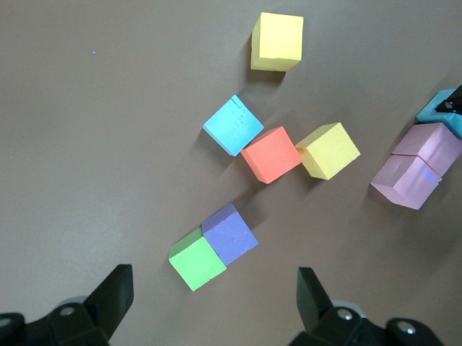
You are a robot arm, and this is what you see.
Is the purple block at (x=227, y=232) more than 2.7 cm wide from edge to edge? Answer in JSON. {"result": true}
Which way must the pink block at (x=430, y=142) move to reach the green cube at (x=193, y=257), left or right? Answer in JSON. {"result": "left"}
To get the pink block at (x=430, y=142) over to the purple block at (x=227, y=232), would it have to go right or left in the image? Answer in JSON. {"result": "left"}
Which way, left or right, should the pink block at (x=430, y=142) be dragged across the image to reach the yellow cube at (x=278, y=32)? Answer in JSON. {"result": "left"}
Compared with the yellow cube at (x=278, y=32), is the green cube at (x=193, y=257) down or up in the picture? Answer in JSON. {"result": "down"}
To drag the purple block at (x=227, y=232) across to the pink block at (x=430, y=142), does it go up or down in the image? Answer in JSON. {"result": "up"}
